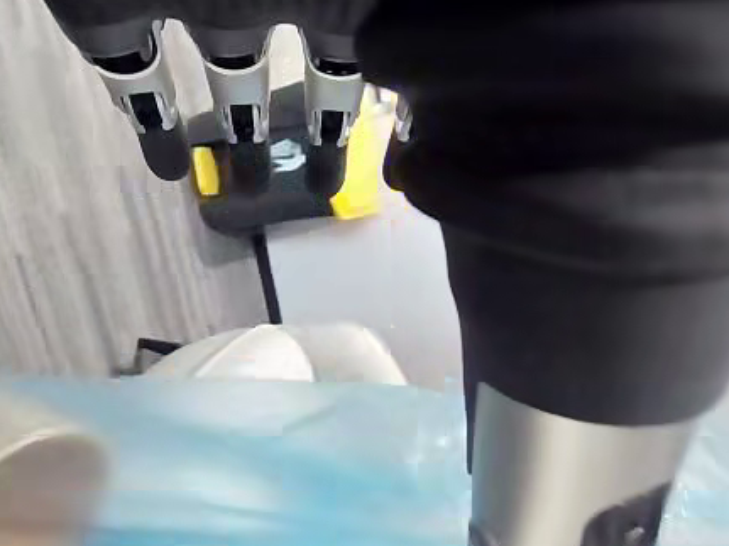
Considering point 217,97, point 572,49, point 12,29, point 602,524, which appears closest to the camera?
point 572,49

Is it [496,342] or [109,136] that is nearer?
[496,342]

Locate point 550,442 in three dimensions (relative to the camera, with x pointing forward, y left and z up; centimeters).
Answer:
(7.0, -2.5, -2.3)

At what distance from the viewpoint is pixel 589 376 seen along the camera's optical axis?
0.211 ft

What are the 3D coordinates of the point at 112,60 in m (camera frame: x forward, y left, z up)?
(0.115, 0.058, 0.049)

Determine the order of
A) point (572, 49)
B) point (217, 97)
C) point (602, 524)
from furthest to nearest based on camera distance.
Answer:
point (217, 97) → point (602, 524) → point (572, 49)

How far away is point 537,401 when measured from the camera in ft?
0.224

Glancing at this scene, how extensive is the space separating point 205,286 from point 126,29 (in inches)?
45.79

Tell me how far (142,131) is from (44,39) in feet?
2.796

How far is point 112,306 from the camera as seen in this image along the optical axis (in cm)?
92.4

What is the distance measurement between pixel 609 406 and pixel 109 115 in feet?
3.437

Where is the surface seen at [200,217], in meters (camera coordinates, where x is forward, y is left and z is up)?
(1.194, 0.391, 0.132)

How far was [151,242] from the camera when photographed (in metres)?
1.029

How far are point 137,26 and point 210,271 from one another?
1.176 meters

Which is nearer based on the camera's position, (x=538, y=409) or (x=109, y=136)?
(x=538, y=409)

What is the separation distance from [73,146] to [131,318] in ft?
1.078

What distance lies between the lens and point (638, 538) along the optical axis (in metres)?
0.080

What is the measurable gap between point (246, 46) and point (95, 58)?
36mm

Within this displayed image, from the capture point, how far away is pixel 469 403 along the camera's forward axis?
79 mm

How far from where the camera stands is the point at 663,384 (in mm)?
65

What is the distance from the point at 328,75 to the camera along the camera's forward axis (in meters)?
0.136

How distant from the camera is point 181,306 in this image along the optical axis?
111.7 centimetres

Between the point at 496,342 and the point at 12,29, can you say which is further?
the point at 12,29
